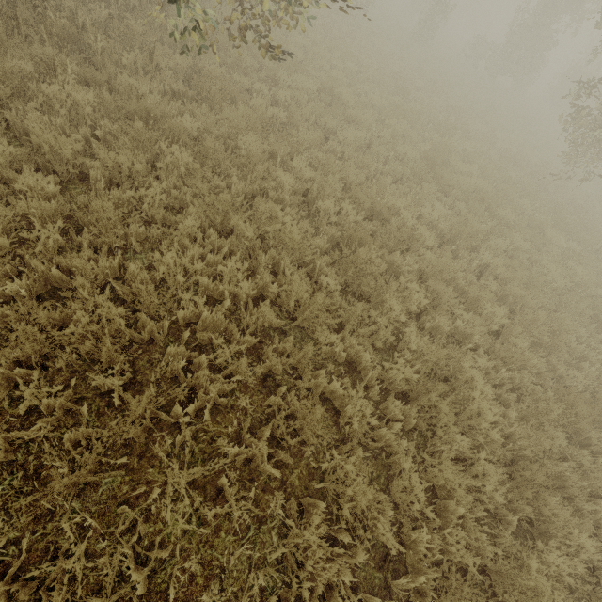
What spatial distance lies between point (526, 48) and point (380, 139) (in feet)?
68.1

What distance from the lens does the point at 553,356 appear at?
18.5 feet

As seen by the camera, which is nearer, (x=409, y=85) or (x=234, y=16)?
(x=234, y=16)

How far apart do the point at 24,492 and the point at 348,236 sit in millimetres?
4845

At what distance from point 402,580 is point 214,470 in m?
2.03

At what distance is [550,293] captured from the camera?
23.9ft

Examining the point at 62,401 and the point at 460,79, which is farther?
the point at 460,79

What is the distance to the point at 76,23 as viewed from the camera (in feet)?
19.9

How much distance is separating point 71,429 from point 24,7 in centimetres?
763

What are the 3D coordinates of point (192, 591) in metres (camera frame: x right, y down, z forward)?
(-0.89, 2.38, 2.47)

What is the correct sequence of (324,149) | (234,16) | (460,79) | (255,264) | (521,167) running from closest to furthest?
(255,264) < (234,16) < (324,149) < (521,167) < (460,79)

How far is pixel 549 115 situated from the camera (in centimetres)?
2381

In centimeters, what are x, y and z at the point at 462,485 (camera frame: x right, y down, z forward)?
(183, 210, 342)

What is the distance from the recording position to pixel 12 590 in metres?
1.98

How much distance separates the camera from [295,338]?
13.8 feet

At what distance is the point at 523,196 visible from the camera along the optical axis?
9734 mm

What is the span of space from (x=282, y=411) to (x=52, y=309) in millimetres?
2753

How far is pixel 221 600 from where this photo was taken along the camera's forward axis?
2498 mm

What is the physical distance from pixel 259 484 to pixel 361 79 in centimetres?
1374

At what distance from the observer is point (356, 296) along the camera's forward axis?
511 centimetres

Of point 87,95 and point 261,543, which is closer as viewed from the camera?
point 261,543

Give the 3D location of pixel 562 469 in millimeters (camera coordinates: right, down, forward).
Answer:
(3658, 2366, 4219)

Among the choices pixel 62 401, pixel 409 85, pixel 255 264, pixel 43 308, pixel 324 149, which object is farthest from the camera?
pixel 409 85
